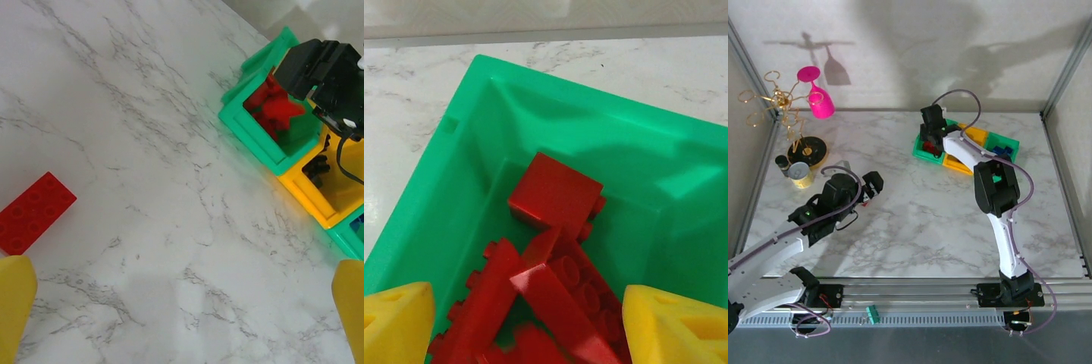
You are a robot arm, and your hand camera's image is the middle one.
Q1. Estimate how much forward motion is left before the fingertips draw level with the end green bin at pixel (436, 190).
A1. Looks like 2.8 cm.

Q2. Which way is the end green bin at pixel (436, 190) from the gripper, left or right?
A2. Going by the photo, left.

